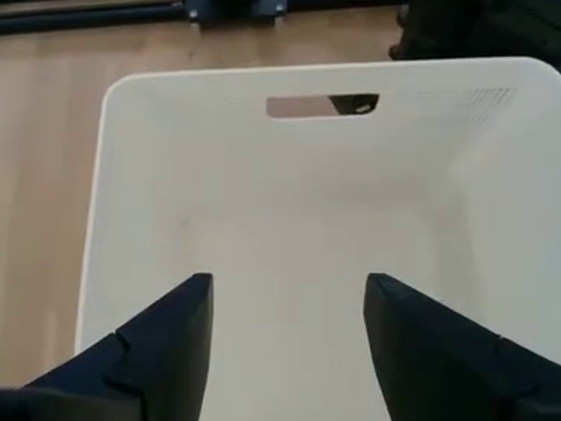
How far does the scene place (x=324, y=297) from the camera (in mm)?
475

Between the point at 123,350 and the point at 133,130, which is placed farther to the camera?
the point at 133,130

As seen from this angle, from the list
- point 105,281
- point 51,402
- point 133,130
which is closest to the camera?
point 51,402

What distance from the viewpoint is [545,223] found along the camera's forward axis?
13.62 inches

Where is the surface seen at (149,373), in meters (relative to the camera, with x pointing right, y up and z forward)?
(-0.017, -0.021, 0.061)

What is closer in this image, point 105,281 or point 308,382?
point 105,281

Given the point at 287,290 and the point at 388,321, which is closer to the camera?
the point at 388,321

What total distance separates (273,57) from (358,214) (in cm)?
23.3

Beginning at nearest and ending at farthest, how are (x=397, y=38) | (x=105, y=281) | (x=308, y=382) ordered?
(x=105, y=281)
(x=308, y=382)
(x=397, y=38)

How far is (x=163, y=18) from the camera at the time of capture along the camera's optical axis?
0.608m

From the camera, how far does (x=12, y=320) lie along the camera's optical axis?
1.497 ft

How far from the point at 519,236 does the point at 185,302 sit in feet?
1.160

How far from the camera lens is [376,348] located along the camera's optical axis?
100 mm

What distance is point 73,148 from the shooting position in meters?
0.536

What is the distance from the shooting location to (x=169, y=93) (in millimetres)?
327

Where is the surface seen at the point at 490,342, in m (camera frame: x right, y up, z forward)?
(0.031, -0.020, 0.076)

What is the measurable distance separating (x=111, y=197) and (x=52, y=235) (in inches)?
9.72

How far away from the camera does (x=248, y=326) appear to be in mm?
461

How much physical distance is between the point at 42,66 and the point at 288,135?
385 millimetres

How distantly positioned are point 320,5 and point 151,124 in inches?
14.40

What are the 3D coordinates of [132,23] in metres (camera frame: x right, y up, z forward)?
(-0.192, 0.242, 0.608)

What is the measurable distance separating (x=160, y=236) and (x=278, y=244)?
0.120 metres

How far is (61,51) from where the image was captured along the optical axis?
23.24 inches
